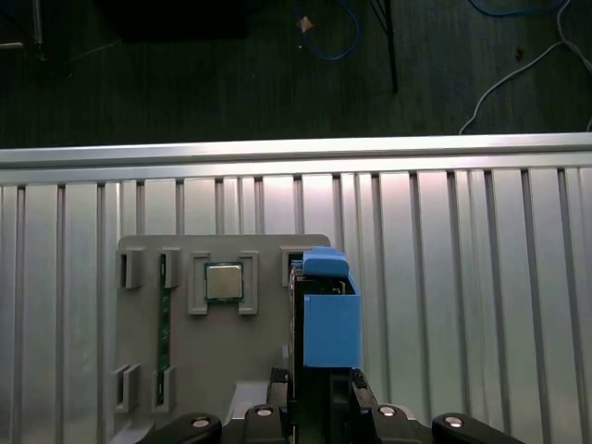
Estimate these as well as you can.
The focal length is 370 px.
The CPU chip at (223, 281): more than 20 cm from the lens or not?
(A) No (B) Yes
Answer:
B
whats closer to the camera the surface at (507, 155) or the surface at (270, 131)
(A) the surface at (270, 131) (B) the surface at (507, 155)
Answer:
B
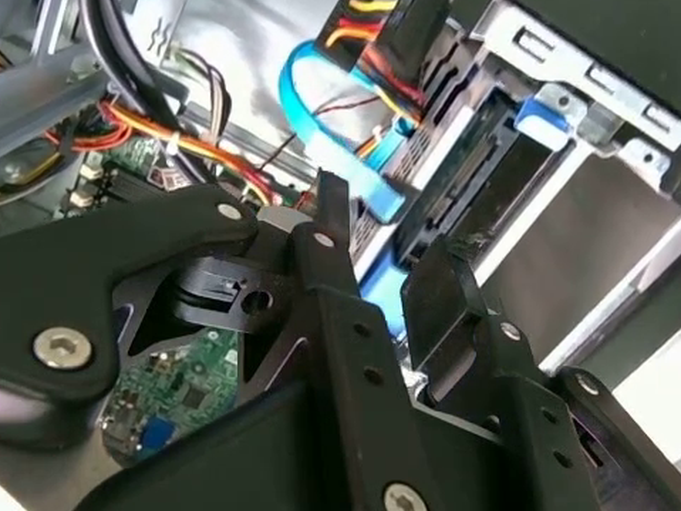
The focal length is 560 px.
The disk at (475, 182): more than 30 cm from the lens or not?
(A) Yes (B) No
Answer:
B
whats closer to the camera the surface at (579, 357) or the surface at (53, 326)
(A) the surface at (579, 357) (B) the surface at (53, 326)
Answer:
B
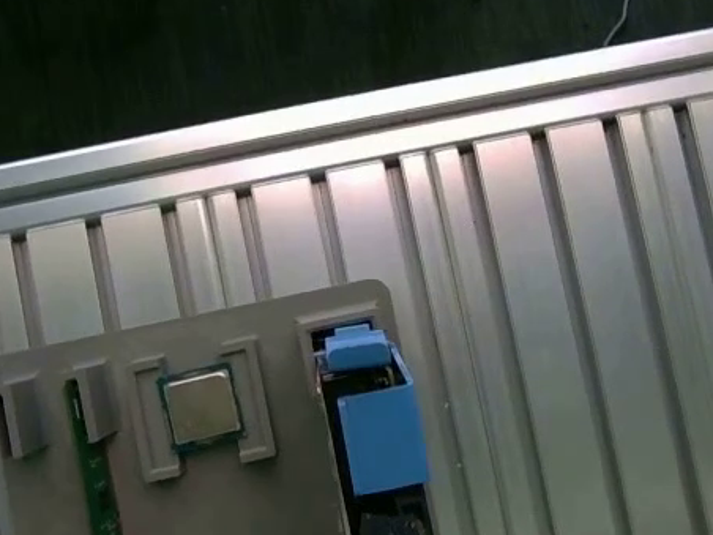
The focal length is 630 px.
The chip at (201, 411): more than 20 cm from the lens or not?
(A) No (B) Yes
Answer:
B
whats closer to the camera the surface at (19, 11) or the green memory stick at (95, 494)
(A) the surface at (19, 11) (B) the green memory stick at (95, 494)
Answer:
B
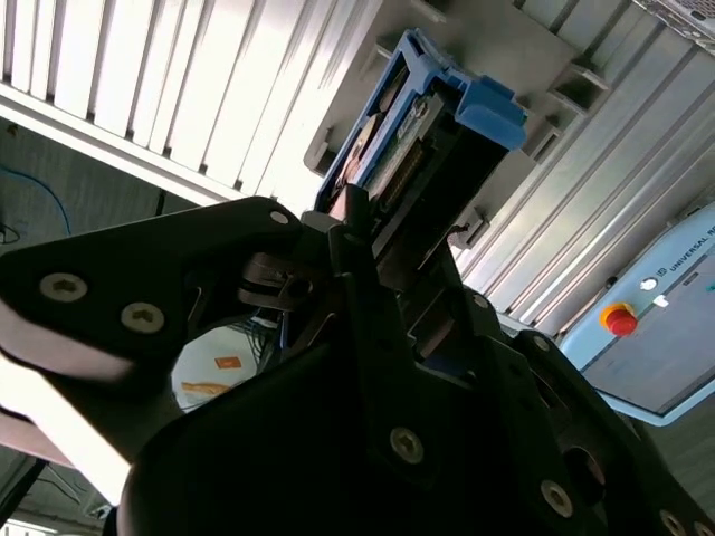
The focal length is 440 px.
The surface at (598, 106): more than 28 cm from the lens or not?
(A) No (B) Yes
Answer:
B
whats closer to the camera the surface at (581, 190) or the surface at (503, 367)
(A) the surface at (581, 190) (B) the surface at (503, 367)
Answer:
B
